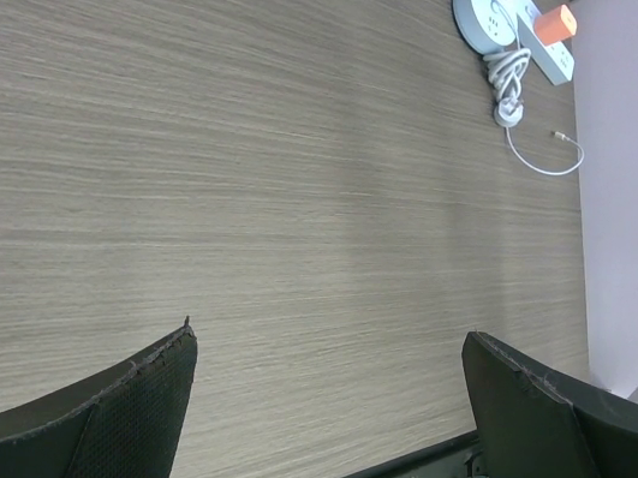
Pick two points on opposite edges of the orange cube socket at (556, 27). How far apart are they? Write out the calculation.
Physical size ≈ 4.2 cm
Opposite edges: (549, 12), (562, 39)
Size in the image = √((562 - 549)² + (39 - 12)²) = 30 px
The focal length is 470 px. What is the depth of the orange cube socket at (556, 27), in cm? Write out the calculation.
Depth = focal length · physical size / size in the image = 470 · 4.2 / 30 = 65.8 cm
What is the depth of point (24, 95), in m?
0.311
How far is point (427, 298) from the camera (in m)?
0.546
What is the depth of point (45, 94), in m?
0.318
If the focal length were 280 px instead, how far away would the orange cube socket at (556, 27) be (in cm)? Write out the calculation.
Depth = focal length · physical size / size in the image = 280 · 4.2 / 30 = 39.2 cm
